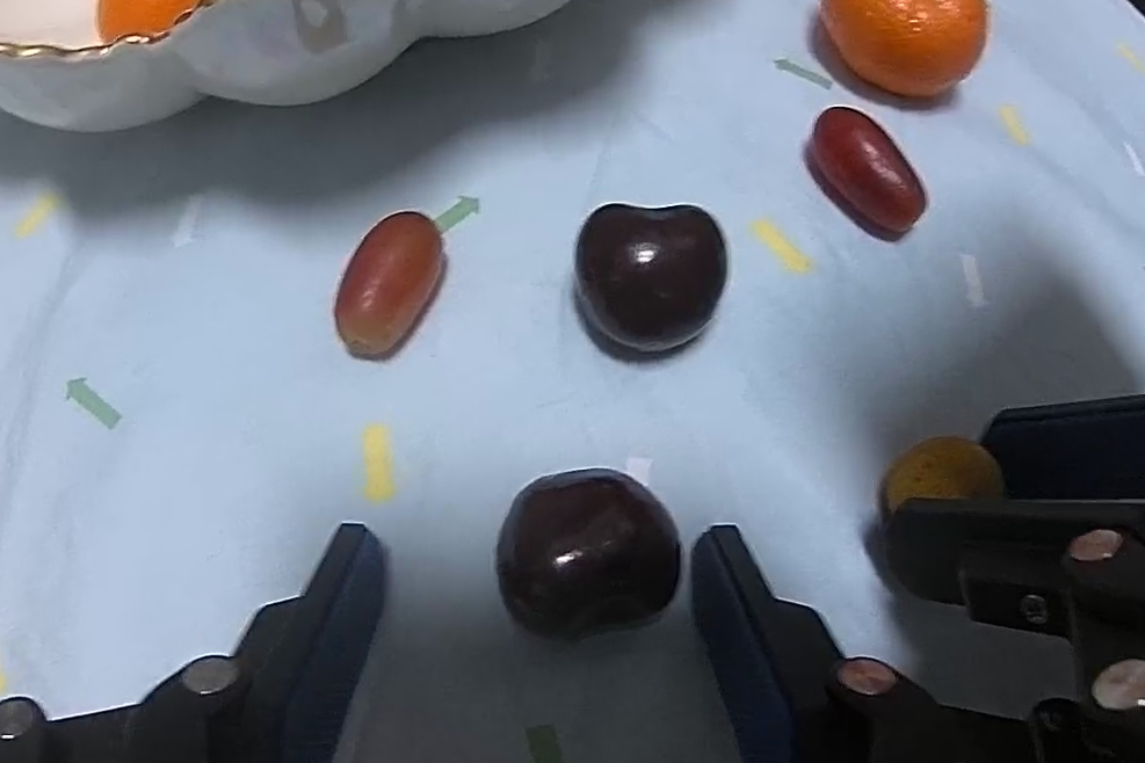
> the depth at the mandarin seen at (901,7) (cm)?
About 14.5cm from the camera.
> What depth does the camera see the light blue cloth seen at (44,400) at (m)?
Roughly 0.135m from the viewpoint.
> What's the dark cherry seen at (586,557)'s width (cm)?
Best guess: 2.9cm.
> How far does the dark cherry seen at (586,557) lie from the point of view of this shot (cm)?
Close to 10.5cm.
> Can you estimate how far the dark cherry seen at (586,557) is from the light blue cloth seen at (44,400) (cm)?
The distance is about 12.5cm.
